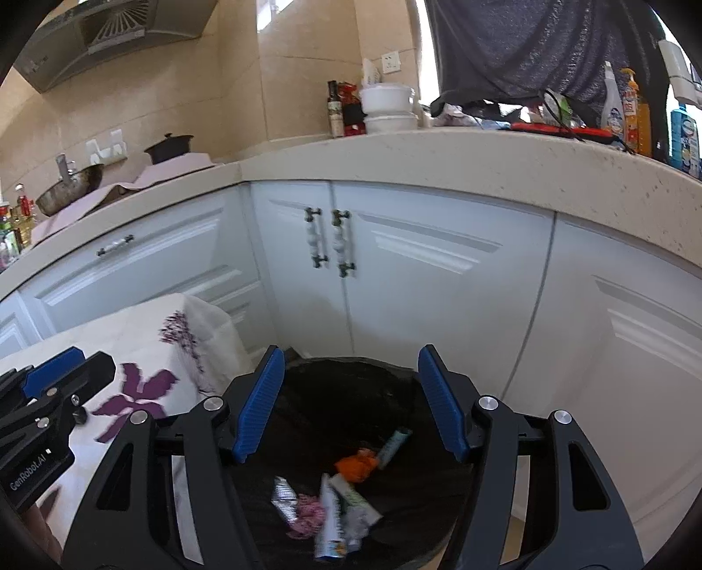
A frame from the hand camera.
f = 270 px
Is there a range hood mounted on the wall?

Yes, a range hood is mounted on the wall at the upper left.

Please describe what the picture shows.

The picture shows a kitchen with white cabinets beneath a curved countertop, a cloth-covered surface at the left, and a gripper positioned in front of a black bin containing discarded wrappers.

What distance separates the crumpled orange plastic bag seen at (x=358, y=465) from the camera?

29.4 cm.

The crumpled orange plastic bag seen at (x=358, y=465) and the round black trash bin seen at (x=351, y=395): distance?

10.0 cm.

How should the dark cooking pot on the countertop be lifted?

Keep it level and hold it securely.

